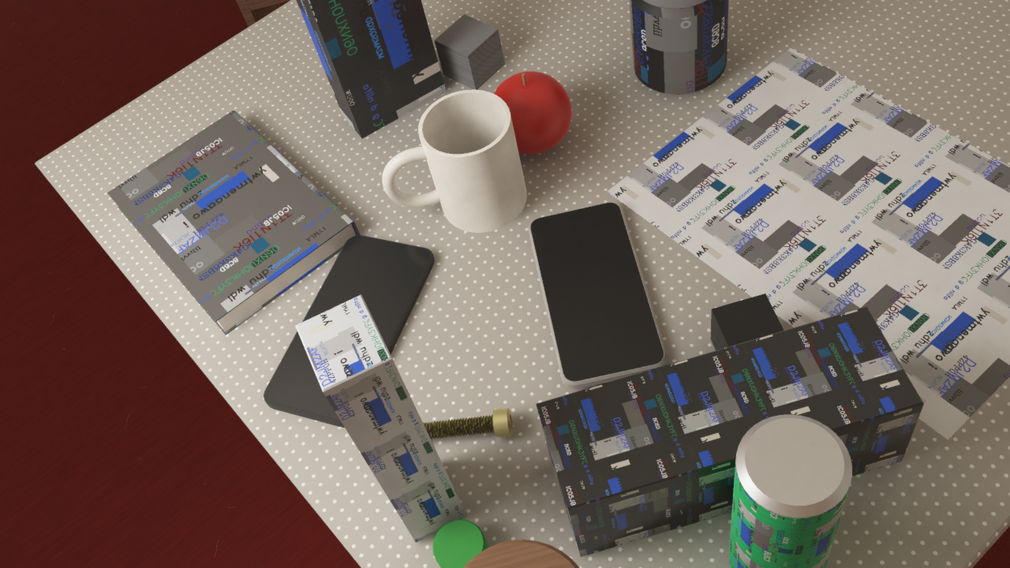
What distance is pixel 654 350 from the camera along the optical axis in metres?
0.651

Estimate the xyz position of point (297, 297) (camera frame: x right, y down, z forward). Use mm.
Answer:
(-156, 10, 736)

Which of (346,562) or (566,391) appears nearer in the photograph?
(566,391)

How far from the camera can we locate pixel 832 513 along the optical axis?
453mm

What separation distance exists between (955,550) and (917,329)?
5.86 inches

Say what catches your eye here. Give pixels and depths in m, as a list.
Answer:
- cylinder (458,543): 0.581 m
- book (233,219): 0.768 m

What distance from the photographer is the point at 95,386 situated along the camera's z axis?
1.603 meters

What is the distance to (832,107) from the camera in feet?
2.505

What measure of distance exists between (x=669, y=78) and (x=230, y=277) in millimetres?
375

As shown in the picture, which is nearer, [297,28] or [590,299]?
[590,299]

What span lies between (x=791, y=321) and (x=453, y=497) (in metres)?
0.256

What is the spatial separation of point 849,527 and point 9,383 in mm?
1479

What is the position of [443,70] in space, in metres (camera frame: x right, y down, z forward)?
(-0.053, -0.186, 0.852)

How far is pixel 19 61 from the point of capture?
7.090 feet

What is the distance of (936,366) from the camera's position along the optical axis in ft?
2.039

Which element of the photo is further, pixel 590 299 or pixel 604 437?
pixel 590 299

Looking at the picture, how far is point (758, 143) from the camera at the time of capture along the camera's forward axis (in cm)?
75.4

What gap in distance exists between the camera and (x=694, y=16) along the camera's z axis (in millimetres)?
729
